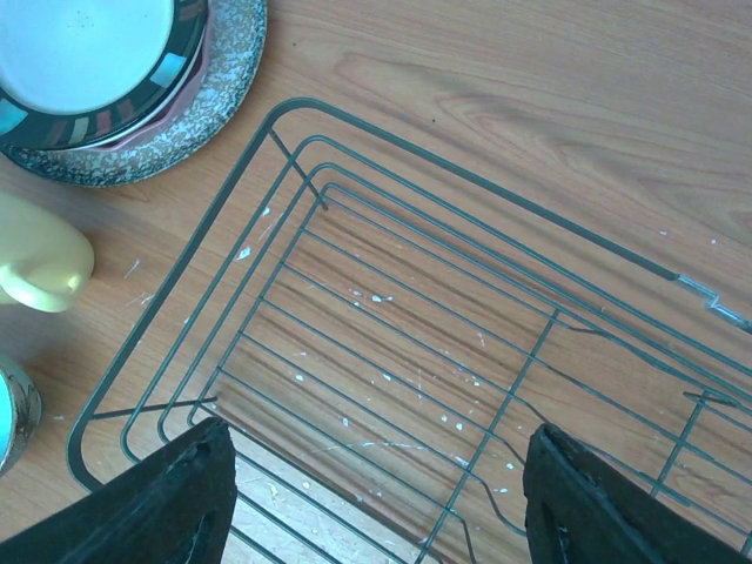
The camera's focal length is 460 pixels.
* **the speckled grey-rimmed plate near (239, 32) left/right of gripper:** left
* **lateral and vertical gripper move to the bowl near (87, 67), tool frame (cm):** left: 23.1, then up: 5.5
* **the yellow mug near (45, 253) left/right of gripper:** left
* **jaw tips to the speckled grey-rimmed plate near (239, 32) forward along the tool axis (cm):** 36.6
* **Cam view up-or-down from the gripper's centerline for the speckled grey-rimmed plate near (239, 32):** up
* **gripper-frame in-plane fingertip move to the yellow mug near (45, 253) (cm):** left: 24.1, then down: 6.1
